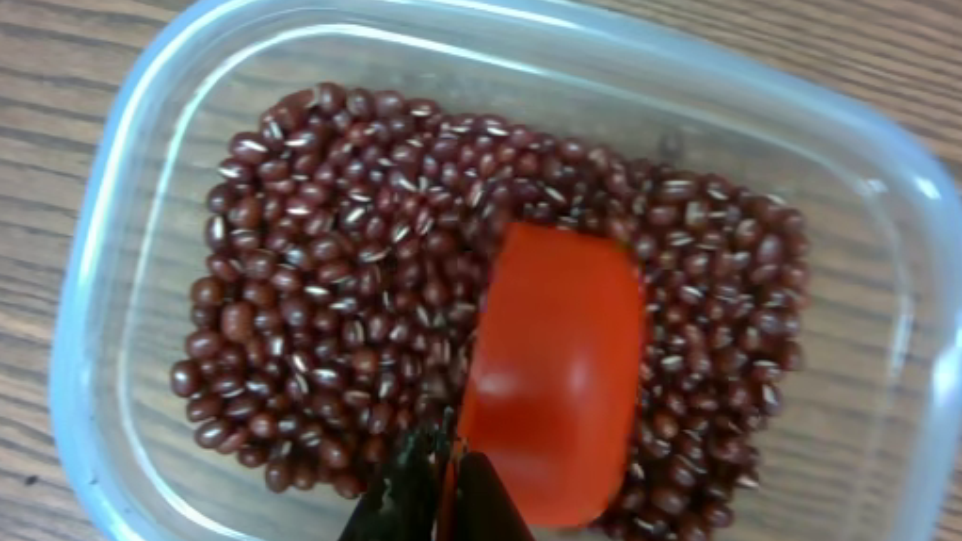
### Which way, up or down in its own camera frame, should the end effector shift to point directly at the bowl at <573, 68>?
Up

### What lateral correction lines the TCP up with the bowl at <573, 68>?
Right: 0.033 m

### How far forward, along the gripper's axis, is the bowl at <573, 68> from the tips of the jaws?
Roughly 0.107 m

